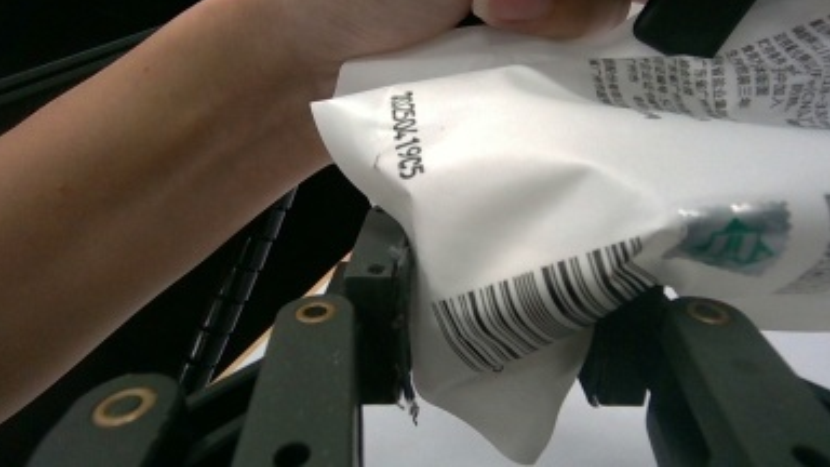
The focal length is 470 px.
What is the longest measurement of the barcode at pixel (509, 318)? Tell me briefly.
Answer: Best guess, 34 mm.
